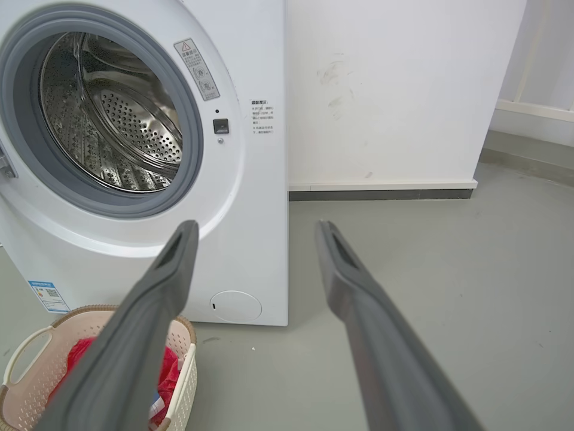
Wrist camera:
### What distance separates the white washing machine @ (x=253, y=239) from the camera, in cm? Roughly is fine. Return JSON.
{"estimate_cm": 54}

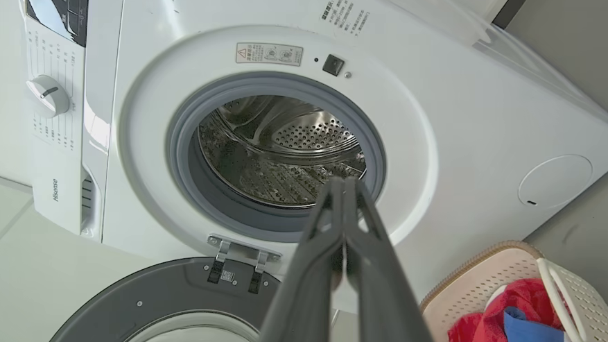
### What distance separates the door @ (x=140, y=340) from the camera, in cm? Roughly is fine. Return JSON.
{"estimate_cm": 55}

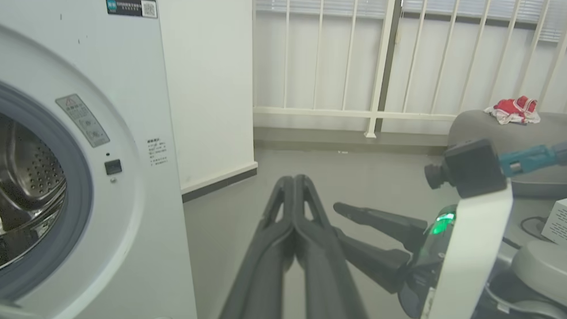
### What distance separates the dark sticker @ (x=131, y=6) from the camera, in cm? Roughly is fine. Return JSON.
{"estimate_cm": 41}

